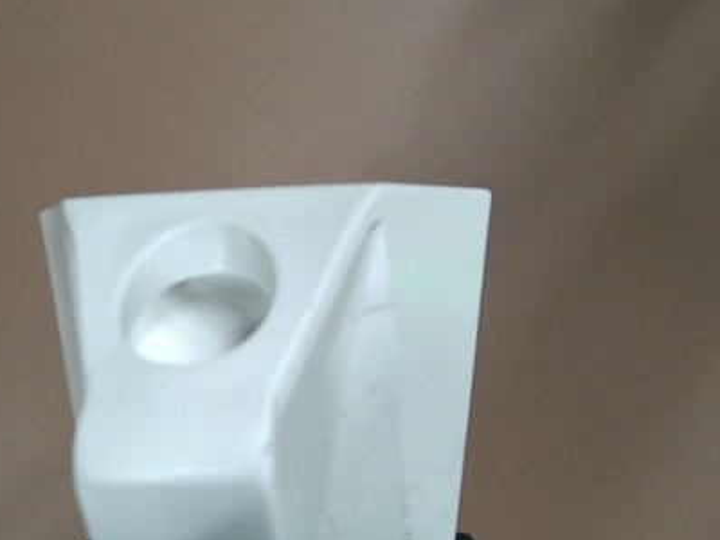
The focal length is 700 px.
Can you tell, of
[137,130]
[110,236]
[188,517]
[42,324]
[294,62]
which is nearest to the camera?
[188,517]

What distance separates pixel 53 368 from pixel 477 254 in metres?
0.391

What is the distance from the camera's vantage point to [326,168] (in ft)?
1.654

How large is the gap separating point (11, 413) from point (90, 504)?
404mm

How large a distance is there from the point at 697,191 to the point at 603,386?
175 millimetres

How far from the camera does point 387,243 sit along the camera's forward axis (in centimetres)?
11.9

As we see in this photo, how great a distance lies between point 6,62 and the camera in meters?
0.462

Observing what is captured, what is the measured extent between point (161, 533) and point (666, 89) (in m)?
0.583

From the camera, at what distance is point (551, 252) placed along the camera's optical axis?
0.536 meters

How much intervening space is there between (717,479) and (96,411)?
57.0 centimetres

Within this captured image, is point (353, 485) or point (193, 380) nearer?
point (193, 380)

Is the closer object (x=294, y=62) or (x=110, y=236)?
(x=110, y=236)

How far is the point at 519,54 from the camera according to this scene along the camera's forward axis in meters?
0.549

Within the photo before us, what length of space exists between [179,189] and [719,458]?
1.501 feet

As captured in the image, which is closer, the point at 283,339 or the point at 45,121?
the point at 283,339

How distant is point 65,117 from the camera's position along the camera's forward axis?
1.532ft

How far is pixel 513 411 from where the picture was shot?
1.685ft

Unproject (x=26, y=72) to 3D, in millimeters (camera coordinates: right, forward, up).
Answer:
(-224, 465, 132)

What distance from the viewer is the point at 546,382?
1.713 feet

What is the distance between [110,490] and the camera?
85 mm

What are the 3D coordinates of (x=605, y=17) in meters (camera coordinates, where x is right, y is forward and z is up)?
(0.191, 0.570, 0.197)

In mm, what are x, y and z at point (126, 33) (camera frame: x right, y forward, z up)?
(-161, 483, 162)

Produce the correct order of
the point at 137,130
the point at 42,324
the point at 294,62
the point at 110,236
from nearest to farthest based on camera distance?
the point at 110,236 → the point at 42,324 → the point at 137,130 → the point at 294,62
